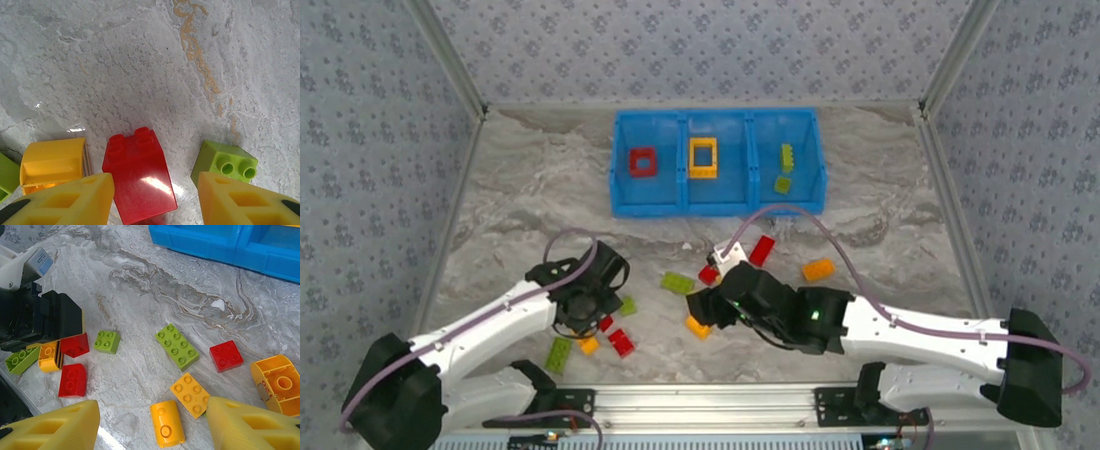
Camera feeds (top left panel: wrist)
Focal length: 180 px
Still short of the green brick at pixel (225, 161) after the jaws advance 0.04 m straight ahead?
[a] Yes [b] No
-> b
left or right for the orange brick at pixel (51, 164)
[a] right [b] left
-> b
Let me know the depth of the red sloped brick at pixel (138, 173).
[a] 0.09 m [b] 0.05 m
-> a
What's the lateral misalignment of the green brick at pixel (225, 161) relative to the jaws?
[a] left 0.04 m [b] right 0.04 m
-> b
